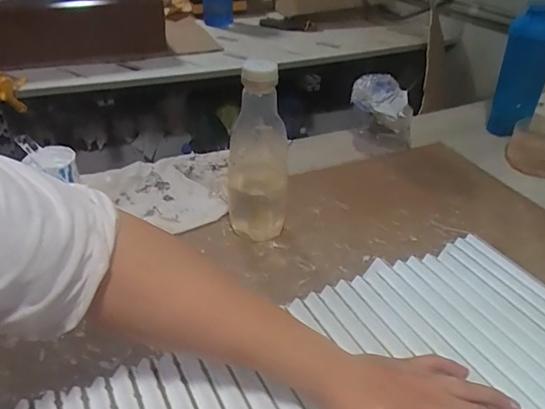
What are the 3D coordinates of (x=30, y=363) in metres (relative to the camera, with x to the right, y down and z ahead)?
(-0.239, 0.157, 0.465)

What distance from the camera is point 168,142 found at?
6.037 ft

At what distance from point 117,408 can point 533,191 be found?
2.242ft

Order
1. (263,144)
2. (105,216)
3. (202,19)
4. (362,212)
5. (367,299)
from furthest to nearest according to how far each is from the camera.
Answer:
(202,19), (362,212), (263,144), (367,299), (105,216)

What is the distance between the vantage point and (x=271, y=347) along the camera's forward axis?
1.105 feet

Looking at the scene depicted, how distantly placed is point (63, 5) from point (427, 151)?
190.4cm

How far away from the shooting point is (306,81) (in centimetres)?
158.1

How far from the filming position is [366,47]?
180.8cm

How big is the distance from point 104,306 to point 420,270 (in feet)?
1.146

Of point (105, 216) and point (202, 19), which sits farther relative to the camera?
point (202, 19)

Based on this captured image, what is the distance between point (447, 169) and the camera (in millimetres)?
788

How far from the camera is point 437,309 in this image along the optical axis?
0.484 m

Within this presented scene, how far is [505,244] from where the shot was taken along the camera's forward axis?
2.034 feet

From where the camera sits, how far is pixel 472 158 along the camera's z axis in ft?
2.793

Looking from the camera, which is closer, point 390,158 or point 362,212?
point 362,212

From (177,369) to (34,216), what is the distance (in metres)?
0.211

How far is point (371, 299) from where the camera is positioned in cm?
49.1

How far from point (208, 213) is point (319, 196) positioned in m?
0.182

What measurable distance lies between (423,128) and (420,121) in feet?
0.140

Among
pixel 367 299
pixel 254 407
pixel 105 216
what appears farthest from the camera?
pixel 367 299

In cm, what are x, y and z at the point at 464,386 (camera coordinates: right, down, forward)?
(15.4, 14.7, 37.8)

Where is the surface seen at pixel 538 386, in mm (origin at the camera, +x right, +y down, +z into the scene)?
(233, 159, 411)
